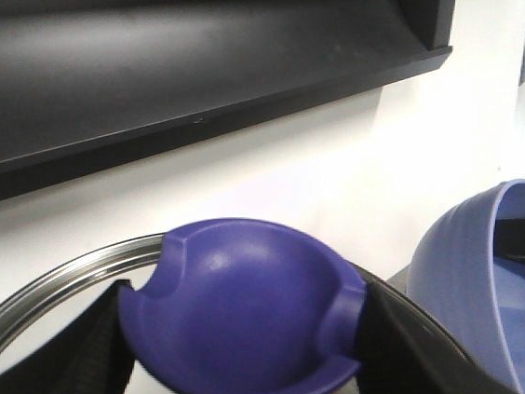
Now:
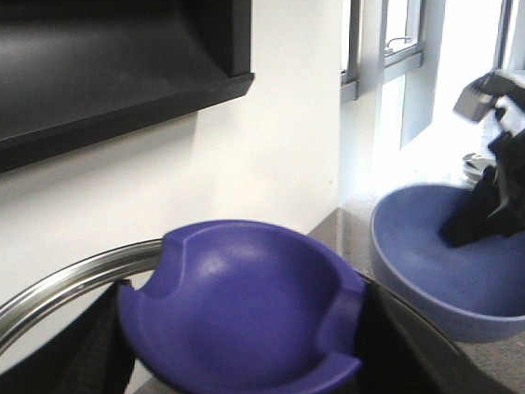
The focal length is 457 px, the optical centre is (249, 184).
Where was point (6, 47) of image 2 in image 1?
[253, 21]
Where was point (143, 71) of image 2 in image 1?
[353, 43]
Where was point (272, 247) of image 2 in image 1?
moved
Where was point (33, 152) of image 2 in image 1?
[271, 112]
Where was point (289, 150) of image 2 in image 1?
[461, 130]
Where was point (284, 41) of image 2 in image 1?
[471, 16]
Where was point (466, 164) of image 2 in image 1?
out of view
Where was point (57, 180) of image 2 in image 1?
[267, 141]
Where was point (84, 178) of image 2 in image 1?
[286, 141]
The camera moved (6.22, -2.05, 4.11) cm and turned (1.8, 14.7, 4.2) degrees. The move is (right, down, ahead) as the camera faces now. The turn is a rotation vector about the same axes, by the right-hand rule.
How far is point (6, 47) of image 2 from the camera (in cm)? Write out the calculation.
In image 1: (253, 21)
Lens distortion: small
With the camera's turn undone = (253, 21) rotated by (-1.8, -14.7, -4.2) degrees = (122, 36)
Shift in x = 122 - 6 = 116 px
Pixels from centre = 122 - 249 = -127 px
Depth = (focal length · move right - pixels from centre · move ahead) / shift = (457 · 6.22 - (-127) · 4.11) / 116 = (2842.54 - (-521.97)) / 116 = 3364.51 / 116 = 29.0 cm
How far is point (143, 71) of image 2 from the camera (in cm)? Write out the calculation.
In image 1: (353, 43)
Lens distortion: small
With the camera's turn undone = (353, 43) rotated by (-1.8, -14.7, -4.2) degrees = (224, 59)
Shift in x = 224 - 143 = 81 px
Pixels from centre = 224 - 249 = -25 px
Depth = (focal length · move right - pixels from centre · move ahead) / shift = (457 · 6.22 - (-25) · 4.11) / 81 = (2842.54 - (-102.75)) / 81 = 2945.29 / 81 = 36.4 cm
